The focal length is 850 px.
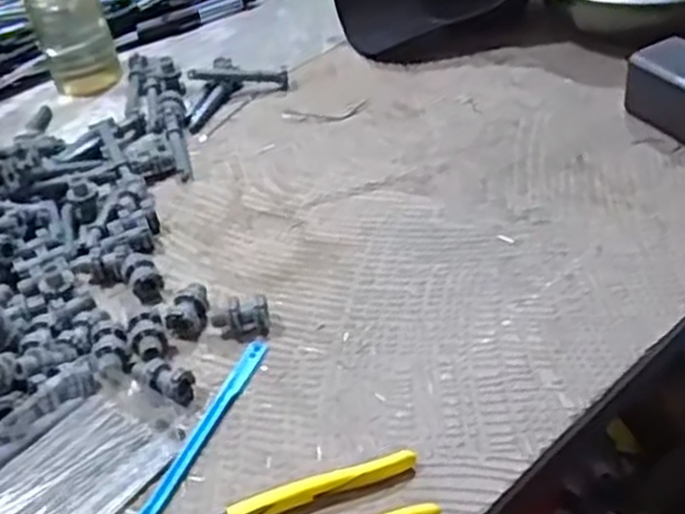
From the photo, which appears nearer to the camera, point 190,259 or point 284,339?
point 284,339

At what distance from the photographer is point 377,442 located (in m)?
0.486

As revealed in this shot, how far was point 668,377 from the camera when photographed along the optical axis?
1107 millimetres

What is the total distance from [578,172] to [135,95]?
42.2 cm

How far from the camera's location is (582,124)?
27.10 inches

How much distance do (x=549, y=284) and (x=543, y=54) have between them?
0.306 m

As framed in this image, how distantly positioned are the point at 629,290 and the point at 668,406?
63.0cm

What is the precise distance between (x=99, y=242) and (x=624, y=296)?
37.6 centimetres

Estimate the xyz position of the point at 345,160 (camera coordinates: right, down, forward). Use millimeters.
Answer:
(3, -79, 701)

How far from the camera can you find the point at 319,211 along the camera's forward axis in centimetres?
65.7

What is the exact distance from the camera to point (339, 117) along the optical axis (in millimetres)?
756

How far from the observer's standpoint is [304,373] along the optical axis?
1.750 ft

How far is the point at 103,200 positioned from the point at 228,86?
0.189 metres

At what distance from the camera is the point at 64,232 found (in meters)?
0.660

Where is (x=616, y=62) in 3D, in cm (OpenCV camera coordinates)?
(24.2, -17.2, 74.8)

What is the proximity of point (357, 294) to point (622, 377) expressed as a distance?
185mm

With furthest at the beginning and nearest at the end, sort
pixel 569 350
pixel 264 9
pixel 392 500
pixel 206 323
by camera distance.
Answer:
1. pixel 264 9
2. pixel 206 323
3. pixel 569 350
4. pixel 392 500

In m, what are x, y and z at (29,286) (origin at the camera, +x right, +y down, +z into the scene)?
(-0.222, 0.021, 0.607)

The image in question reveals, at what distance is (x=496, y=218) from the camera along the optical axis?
2.043 ft

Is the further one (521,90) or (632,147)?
(521,90)

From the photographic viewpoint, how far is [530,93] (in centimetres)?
73.5

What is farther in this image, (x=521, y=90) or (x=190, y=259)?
(x=521, y=90)

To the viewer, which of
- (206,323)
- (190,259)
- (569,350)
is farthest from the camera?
(190,259)
